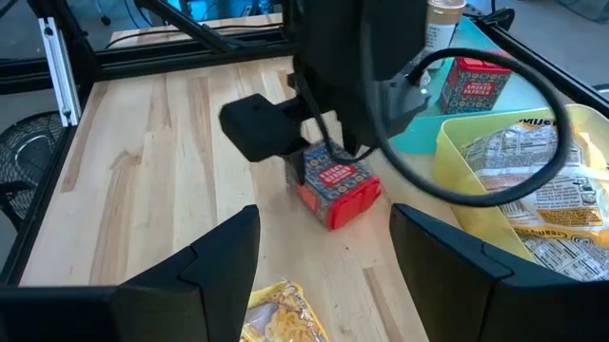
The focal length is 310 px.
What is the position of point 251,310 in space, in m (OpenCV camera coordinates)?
(-0.039, 0.110, 0.239)

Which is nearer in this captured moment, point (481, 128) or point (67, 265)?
point (67, 265)

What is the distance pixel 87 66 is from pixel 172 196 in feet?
1.009

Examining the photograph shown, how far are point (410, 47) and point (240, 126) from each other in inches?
5.53

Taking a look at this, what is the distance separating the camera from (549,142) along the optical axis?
257mm

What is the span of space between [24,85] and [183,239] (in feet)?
1.386

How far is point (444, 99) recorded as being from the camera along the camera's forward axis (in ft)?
1.454

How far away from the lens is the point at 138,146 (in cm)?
41.1

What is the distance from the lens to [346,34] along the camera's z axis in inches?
5.76

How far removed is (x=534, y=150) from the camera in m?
0.262

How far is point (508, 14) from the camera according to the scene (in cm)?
59.3

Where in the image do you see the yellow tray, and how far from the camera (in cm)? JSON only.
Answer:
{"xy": [476, 180], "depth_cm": 28.7}

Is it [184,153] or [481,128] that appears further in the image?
[184,153]

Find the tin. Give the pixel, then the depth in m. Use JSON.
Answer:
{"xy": [335, 185], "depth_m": 0.312}

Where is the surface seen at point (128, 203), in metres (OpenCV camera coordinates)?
(-0.197, 0.040, 0.350)

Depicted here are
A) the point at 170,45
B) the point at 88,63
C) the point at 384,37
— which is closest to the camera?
the point at 384,37

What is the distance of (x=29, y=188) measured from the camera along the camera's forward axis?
0.997 m

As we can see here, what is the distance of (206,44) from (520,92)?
50.0cm

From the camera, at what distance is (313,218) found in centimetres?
33.5
